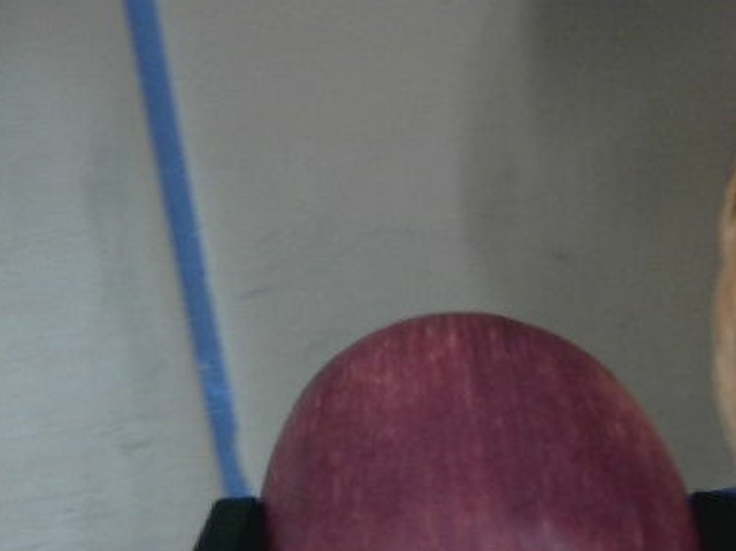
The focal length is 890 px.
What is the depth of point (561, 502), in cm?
13.0
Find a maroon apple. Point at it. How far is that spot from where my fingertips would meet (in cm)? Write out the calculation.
Where the fingertips would meet: pixel (471, 531), depth ≈ 16.0 cm
Maroon apple: pixel (475, 498), depth ≈ 13.0 cm
Forward = object depth - fingertip depth = 13.0 - 16.0 = -3.0 cm
Right of the fingertips ≈ -0.2 cm
Down from the fingertips ≈ -1.6 cm
Total distance = √(forward² + right² + down²) = √((-3.0)² + (-0.2)² + (-1.6)²) = 3.4 cm
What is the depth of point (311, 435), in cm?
14.8
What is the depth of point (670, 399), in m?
0.341
